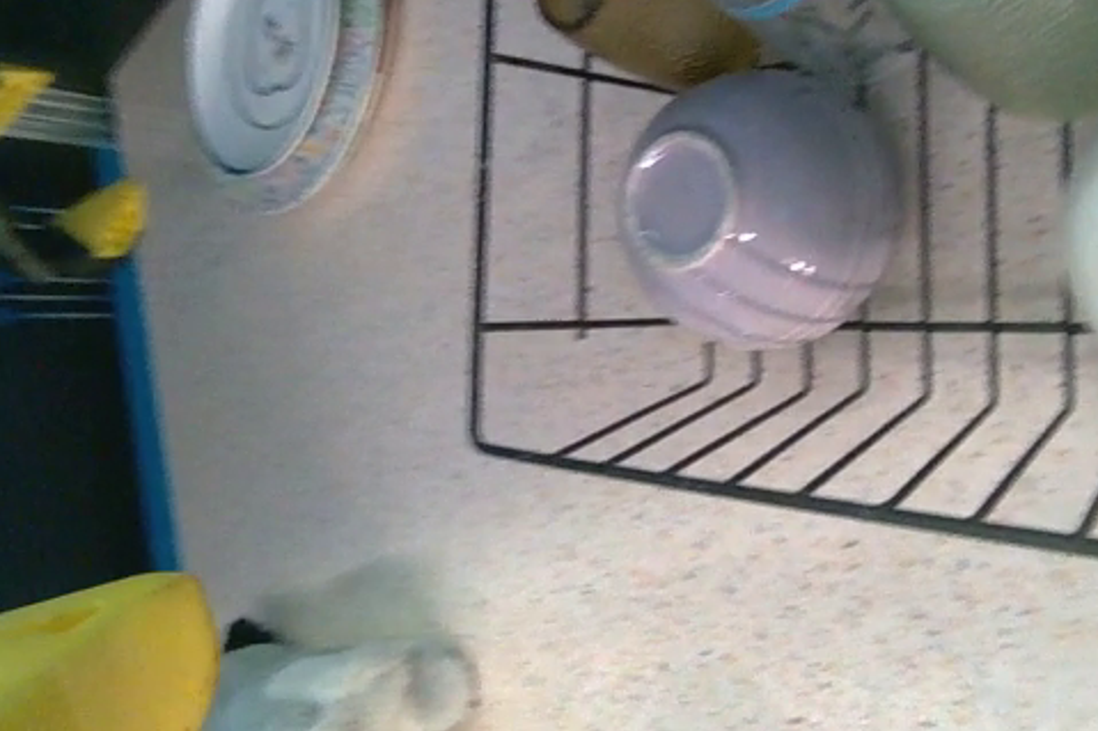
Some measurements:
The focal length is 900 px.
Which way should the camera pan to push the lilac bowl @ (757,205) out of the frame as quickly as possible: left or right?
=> Left.
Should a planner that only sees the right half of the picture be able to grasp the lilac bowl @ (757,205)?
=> Yes.
